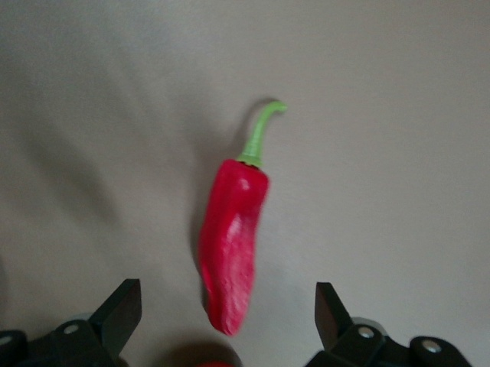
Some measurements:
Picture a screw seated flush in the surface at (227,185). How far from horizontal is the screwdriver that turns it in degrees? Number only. 34
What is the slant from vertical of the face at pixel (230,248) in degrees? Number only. 87
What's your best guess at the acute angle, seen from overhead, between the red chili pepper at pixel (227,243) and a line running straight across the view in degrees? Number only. 76
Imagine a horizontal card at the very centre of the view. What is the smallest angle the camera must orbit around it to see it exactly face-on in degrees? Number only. 18
